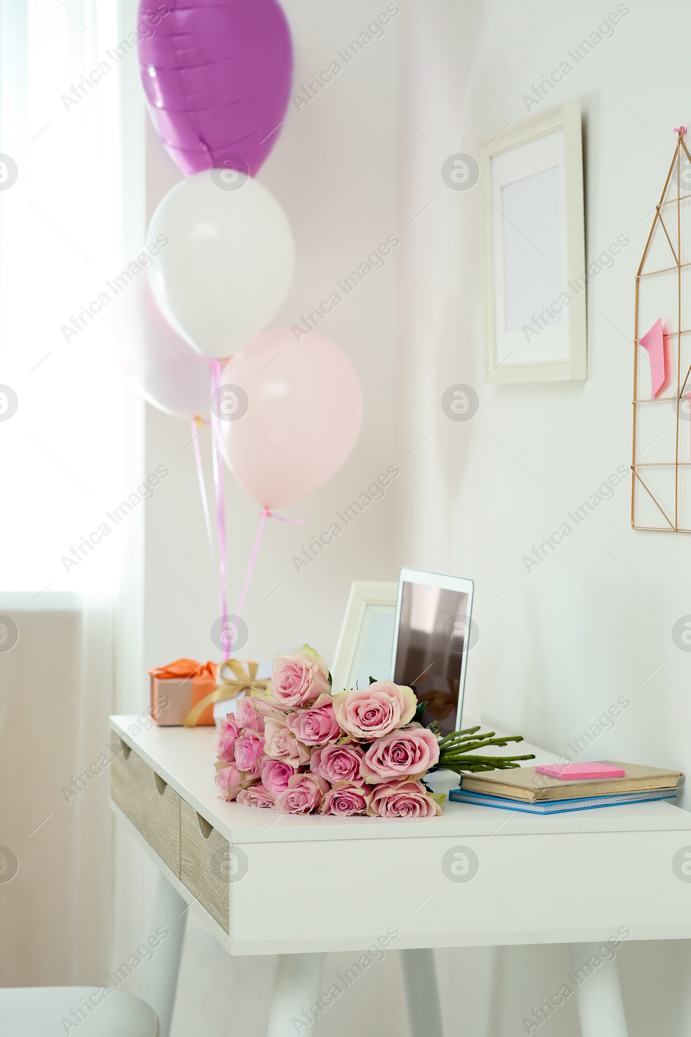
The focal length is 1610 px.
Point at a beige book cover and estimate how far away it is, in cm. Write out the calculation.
Position in the image: (568, 789)
Opposite edges: (462, 785), (682, 777)
Size in pixels = sqrt((682 - 462)^2 + (785 - 777)^2) = 220 px
Real size ≈ 27.7 cm
Depth = focal length * real size / size in pixels = 1610 * 27.7 / 220 = 202.7 cm
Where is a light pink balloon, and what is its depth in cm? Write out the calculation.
Position in the image: (289, 415)
Opposite edges: (271, 506), (304, 336)
Size in pixels = sqrt((304 - 271)^2 + (506 - 336)^2) = 173 px
Real size ≈ 29.3 cm
Depth = focal length * real size / size in pixels = 1610 * 29.3 / 173 = 272.7 cm
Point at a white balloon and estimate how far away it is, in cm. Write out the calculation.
Position in the image: (220, 258)
Opposite edges: (220, 169), (222, 356)
Size in pixels = sqrt((222 - 220)^2 + (356 - 169)^2) = 187 px
Real size ≈ 30.4 cm
Depth = focal length * real size / size in pixels = 1610 * 30.4 / 187 = 261.7 cm
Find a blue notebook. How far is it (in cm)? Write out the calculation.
Position in the image: (559, 804)
Opposite edges: (448, 797), (674, 797)
Size in pixels = 674 - 448 = 226 px
Real size ≈ 28.4 cm
Depth = focal length * real size / size in pixels = 1610 * 28.4 / 226 = 202.3 cm
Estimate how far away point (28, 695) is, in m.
3.147
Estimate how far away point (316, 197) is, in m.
3.134
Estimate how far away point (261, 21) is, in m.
2.691
